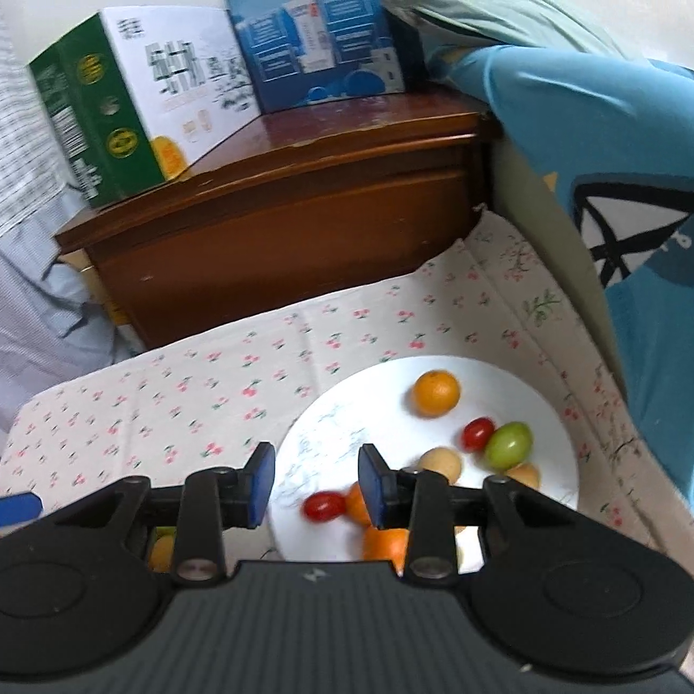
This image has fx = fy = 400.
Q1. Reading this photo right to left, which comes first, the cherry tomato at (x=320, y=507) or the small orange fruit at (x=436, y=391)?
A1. The small orange fruit.

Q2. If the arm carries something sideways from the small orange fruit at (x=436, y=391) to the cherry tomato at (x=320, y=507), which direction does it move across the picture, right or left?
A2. Left.

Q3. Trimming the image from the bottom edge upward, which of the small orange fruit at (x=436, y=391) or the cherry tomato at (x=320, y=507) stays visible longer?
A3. The small orange fruit.

